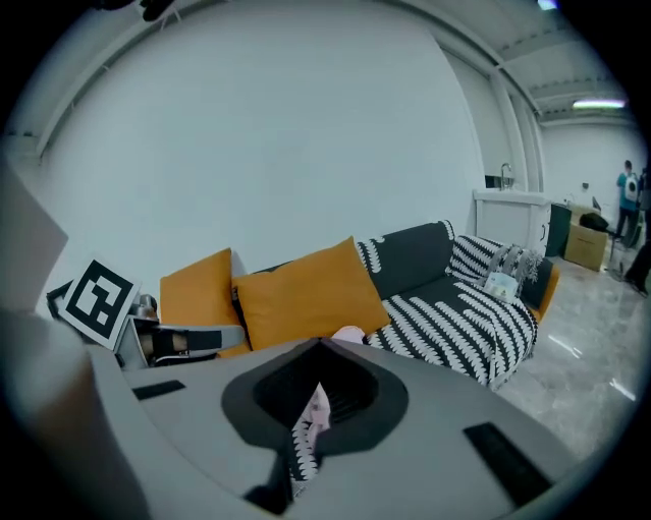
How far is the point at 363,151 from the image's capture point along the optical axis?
2.034ft

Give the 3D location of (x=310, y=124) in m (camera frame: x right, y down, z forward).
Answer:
(-0.066, -0.596, 0.548)

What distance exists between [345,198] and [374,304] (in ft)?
1.533

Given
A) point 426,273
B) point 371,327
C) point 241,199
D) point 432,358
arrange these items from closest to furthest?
point 432,358 < point 371,327 < point 241,199 < point 426,273

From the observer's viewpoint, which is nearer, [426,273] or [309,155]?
[309,155]

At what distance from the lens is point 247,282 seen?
511 mm

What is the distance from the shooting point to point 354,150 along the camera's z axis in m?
0.612

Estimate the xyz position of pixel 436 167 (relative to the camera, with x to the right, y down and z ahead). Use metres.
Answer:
(0.641, -0.537, 0.700)

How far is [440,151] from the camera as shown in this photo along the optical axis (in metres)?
0.677

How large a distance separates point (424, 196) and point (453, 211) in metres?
0.280

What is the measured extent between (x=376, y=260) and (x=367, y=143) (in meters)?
0.551

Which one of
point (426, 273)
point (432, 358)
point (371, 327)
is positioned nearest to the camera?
point (432, 358)

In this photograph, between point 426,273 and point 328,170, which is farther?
point 426,273

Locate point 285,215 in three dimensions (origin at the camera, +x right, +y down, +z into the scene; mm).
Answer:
(-171, -194, 638)

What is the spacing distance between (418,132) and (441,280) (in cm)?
82.2

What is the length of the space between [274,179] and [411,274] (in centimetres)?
77.0

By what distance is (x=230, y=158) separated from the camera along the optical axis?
1.727 ft

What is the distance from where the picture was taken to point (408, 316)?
1.780ft

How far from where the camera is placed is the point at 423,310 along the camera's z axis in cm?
54.2

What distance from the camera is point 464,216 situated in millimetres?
819

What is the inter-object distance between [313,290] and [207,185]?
25.13 inches

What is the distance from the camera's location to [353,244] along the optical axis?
0.602 metres

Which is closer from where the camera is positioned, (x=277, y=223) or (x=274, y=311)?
(x=274, y=311)
